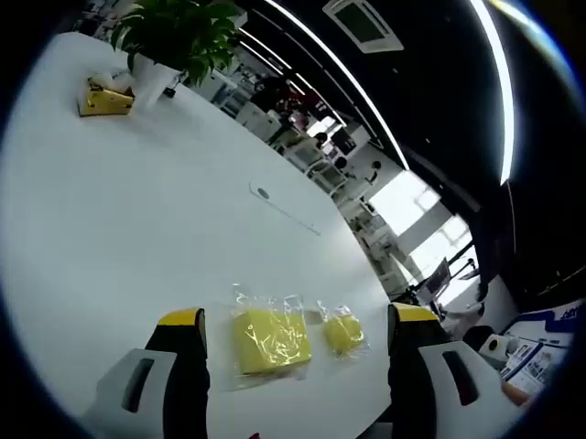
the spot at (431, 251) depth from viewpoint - 3.9 meters
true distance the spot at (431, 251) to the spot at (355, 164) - 3.9 meters
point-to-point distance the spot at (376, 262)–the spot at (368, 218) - 1.1 meters
